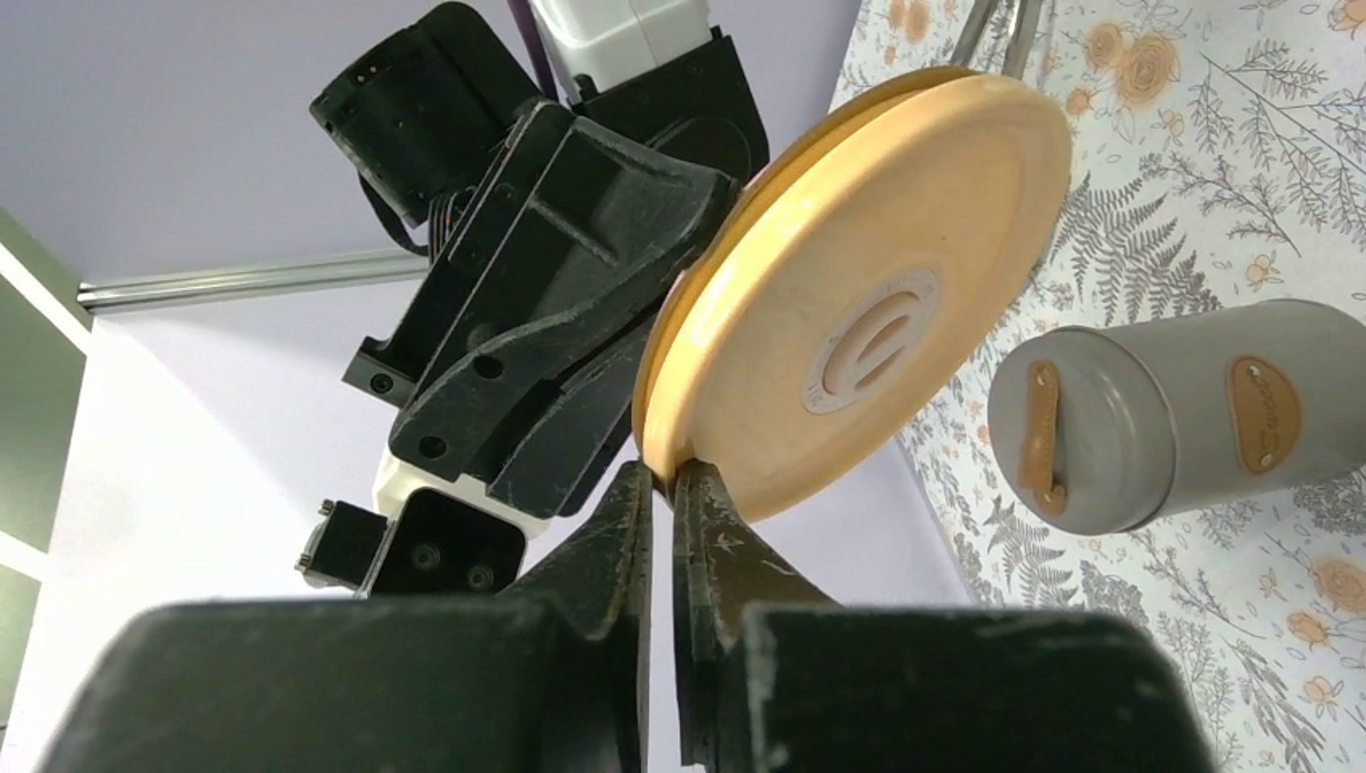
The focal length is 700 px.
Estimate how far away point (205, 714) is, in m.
0.030
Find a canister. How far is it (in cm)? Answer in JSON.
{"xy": [1159, 417], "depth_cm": 31.2}
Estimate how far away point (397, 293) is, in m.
0.940
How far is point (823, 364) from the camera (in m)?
0.155
